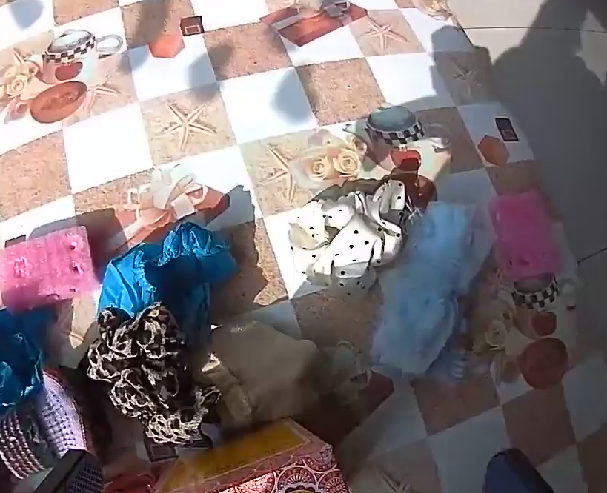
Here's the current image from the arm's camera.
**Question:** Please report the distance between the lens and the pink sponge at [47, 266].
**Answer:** approx. 270 mm

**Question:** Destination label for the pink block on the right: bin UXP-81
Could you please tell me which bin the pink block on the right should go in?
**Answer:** Bin UXP-81

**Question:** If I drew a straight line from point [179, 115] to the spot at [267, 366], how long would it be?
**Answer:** approx. 207 mm

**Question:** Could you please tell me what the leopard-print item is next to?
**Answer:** It is next to a shiny blue crumpled item and a beige item.

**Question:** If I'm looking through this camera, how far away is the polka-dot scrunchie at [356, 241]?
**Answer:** approx. 269 mm

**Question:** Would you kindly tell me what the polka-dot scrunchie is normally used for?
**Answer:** It is normally used for tying back hair.

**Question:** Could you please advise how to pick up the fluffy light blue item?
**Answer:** Grip it gently around the middle and lift slowly, so the soft fibres aren't pulled.

